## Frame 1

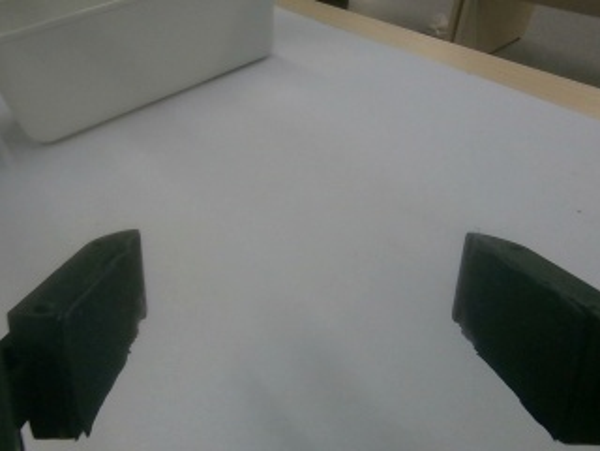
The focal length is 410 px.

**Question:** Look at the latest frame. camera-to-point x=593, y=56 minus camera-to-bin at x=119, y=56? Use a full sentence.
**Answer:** Point x=593, y=56 is farther from the camera than the bin at x=119, y=56 by 63.5 inches.

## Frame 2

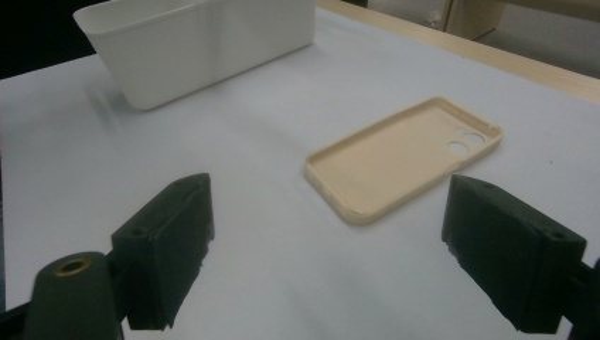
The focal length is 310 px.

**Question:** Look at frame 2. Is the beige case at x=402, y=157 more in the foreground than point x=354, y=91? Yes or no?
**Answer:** Yes

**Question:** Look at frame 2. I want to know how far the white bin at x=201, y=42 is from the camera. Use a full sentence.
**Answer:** Relative to the camera, the white bin at x=201, y=42 sits at a depth of 13.3 inches.

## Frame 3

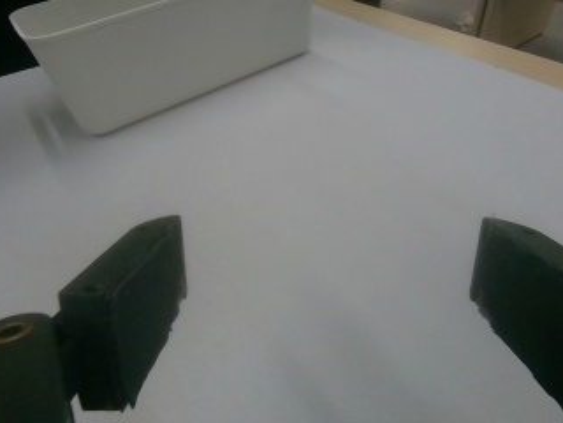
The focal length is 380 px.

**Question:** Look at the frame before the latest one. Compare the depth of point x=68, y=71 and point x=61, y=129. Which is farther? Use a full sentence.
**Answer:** Of point x=68, y=71 and point x=61, y=129, the one sitting further away is point x=68, y=71.

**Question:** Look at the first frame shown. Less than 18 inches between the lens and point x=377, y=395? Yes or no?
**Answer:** Yes

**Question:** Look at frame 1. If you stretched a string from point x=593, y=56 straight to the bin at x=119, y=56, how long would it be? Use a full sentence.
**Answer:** Taking depth into account, point x=593, y=56 and the bin at x=119, y=56 are 88.7 inches apart.

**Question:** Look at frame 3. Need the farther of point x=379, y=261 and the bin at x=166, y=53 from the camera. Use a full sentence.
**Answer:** Of point x=379, y=261 and the bin at x=166, y=53, the one with the larger depth is the bin at x=166, y=53.

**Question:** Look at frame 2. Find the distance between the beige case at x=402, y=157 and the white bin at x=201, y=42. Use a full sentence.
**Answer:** Measured in 3D, the distance from the beige case at x=402, y=157 to the white bin at x=201, y=42 is 9.7 inches.

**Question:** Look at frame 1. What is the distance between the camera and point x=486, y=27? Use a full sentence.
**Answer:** Relative to the camera, point x=486, y=27 sits at a depth of 74.3 inches.

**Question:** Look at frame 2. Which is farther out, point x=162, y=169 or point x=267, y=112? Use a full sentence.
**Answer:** Ranking point x=162, y=169 and point x=267, y=112 by depth, the farther comes out as point x=267, y=112.

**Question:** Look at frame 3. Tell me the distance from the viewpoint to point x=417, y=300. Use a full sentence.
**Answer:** Relative to the camera, point x=417, y=300 sits at a depth of 8.2 inches.

